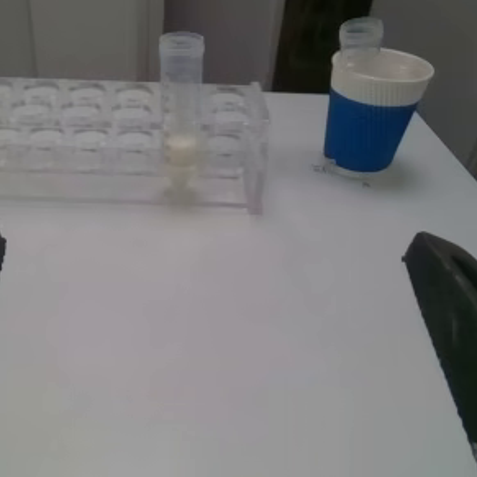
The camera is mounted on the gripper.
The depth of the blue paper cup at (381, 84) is 39.5 centimetres.
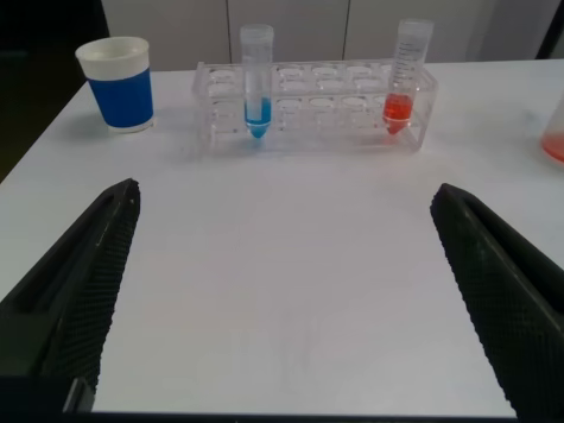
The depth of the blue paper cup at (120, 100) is 42.7 centimetres.
